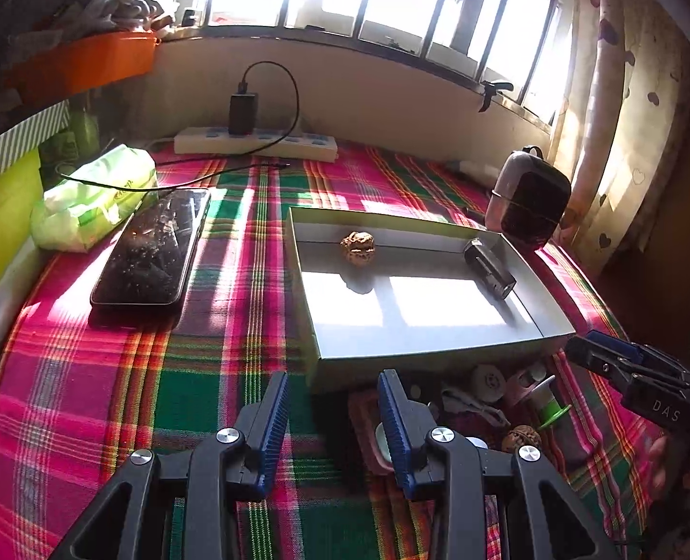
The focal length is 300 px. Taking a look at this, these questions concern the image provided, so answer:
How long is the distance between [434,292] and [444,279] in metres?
0.028

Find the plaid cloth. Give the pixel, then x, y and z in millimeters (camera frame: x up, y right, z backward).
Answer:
(219, 362), at (-48, -75, -161)

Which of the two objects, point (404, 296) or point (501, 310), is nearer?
point (404, 296)

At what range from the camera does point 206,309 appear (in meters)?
0.186

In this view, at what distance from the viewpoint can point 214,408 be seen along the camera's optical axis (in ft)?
0.457

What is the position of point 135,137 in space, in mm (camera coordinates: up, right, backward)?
(280, -387, -405)

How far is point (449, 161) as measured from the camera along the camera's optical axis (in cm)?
58.4

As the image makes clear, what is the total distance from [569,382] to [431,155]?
1.776 ft

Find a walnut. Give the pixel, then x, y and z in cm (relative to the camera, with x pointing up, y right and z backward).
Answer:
[358,249], at (2.5, 1.1, -24.0)

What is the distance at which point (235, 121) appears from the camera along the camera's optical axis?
38.9 cm

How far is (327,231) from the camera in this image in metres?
0.261

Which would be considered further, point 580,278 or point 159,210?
point 580,278

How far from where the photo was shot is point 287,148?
16.20 inches

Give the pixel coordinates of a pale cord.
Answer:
[473, 407]

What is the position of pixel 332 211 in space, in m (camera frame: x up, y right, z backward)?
(0.059, -0.011, -0.250)

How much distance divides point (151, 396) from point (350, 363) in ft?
0.378

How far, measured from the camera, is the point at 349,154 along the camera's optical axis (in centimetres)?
49.6

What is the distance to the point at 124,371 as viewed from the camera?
0.445 feet

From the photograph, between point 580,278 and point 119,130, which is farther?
point 580,278

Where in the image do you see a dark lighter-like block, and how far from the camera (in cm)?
(490, 268), 27.2 cm

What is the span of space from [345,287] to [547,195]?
0.324m
